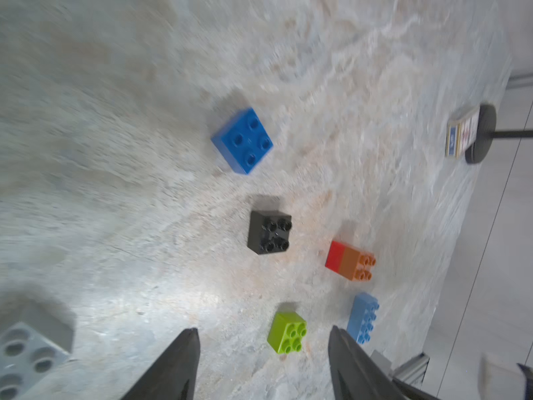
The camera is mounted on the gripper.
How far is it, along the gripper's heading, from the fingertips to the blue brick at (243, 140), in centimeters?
9.3 cm
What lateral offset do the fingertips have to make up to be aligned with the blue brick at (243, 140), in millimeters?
15 mm to the left
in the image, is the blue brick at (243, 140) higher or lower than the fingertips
higher
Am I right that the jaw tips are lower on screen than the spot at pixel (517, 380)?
no
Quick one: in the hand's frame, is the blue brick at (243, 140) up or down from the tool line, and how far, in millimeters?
59 mm up
